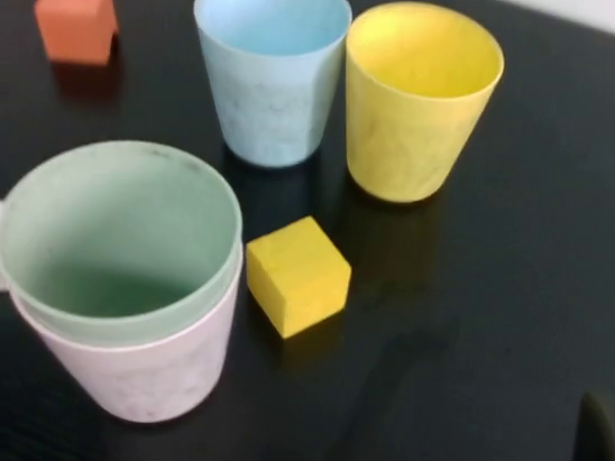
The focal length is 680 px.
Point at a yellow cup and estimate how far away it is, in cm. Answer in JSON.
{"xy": [421, 109], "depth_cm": 31.9}
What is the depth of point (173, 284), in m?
0.31
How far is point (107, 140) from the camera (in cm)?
39.1
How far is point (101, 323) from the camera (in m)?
0.21
